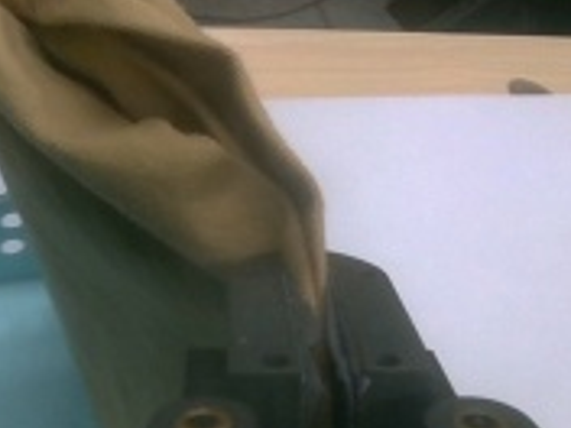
In the real scene, pixel [329, 102] and pixel [459, 261] are separated by 13.3 centimetres, point to point.
Pixel [459, 261] is farther from the camera than pixel [186, 131] by 29.4 centimetres.
The Euclidean distance from pixel [429, 293] to pixel [163, 241] measures 28.8 centimetres.
The segment joining pixel [186, 131] and pixel [176, 147] has a length of 0.7 centimetres.
